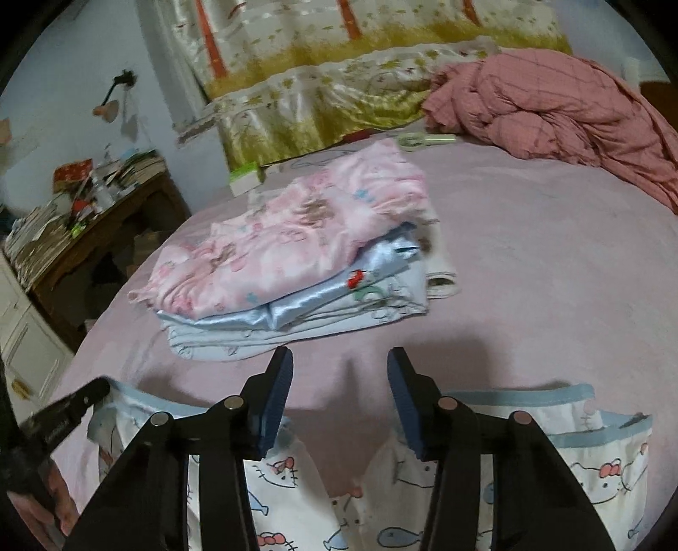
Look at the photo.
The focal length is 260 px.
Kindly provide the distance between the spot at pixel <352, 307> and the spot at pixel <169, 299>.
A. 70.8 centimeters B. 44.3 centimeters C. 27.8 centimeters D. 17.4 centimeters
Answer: D. 17.4 centimeters
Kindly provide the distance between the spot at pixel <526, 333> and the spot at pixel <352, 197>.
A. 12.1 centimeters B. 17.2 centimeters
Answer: B. 17.2 centimeters
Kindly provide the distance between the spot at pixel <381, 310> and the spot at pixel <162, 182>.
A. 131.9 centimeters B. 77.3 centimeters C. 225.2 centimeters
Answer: A. 131.9 centimeters
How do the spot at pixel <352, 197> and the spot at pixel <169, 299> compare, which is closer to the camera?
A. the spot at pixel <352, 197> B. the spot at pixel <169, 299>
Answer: A. the spot at pixel <352, 197>
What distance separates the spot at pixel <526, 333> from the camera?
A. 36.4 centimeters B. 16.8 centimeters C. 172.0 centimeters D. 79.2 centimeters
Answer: B. 16.8 centimeters
